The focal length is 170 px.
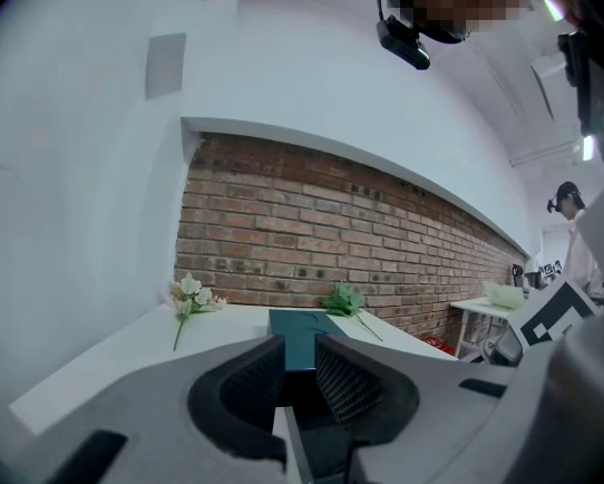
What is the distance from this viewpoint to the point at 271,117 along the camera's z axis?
528mm

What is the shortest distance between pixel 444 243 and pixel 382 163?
72.4 cm

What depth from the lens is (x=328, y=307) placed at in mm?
634

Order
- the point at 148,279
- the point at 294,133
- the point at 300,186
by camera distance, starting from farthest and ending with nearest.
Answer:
the point at 300,186
the point at 294,133
the point at 148,279

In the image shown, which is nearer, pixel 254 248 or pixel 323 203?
pixel 254 248

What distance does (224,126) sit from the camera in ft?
1.736

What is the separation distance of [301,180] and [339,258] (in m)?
0.374

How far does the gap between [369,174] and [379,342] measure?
750 millimetres

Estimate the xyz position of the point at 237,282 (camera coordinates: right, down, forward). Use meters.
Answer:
(-0.245, 0.154, 0.602)

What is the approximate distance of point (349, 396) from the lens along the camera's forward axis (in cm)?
6.3

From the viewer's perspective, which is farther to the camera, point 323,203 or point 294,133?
point 323,203

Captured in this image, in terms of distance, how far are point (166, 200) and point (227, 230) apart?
0.246 metres

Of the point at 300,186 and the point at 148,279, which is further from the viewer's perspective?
the point at 300,186

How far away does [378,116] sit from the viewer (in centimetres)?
66.1

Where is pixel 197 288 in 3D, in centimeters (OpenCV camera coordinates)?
(-32.7, 14.2, 46.2)

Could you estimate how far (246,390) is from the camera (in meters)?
0.061

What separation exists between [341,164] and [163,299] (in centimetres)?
92.8

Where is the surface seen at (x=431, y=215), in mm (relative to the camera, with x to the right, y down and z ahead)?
(817, -175, 910)

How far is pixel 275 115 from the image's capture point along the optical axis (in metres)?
0.532

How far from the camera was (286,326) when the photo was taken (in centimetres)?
32.1

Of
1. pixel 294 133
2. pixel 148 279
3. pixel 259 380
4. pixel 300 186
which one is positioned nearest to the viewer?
pixel 259 380

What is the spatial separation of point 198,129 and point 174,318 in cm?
67.8

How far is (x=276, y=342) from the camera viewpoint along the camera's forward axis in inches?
3.74
